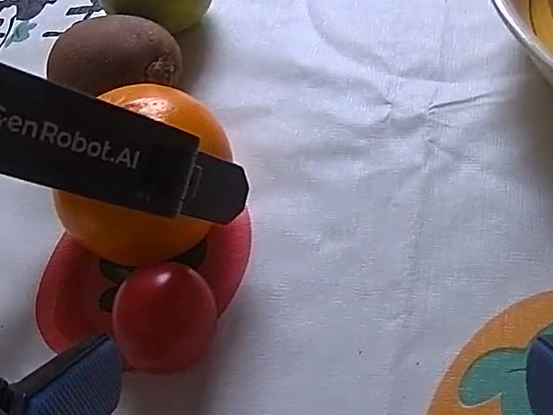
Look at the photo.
> Which vertical line of a 3x3 composition grid lies farther from the red tomato located at (166, 318): left or right?
right
> Say the brown kiwi is blown leftward. Does it drift toward the edge or the middle of the image?
the edge
> If someone viewed this photo upside down, would the red tomato located at (166, 318) look lower than the brown kiwi to them?
no
> Would a small pan to the left move the red tomato located at (166, 318) closer to the edge of the picture?
no
